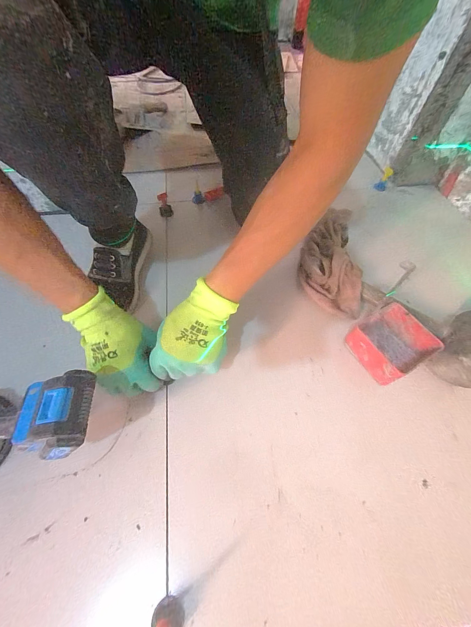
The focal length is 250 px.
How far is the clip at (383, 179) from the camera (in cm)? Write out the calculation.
Edges: (389, 167), (378, 191)
True size ≈ 7.5 cm
Size in pixels = √((389 - 378)² + (191 - 167)²) = 26 px
Depth = focal length · true size / size in pixels = 250 · 7.5 / 26 = 72.1 cm
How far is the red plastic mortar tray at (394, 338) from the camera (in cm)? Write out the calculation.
Edges: (360, 364), (419, 320)
True size ≈ 12.5 cm
Size in pixels = √((419 - 360)² + (364 - 320)²) = 74 px
Depth = focal length · true size / size in pixels = 250 · 12.5 / 74 = 42.2 cm
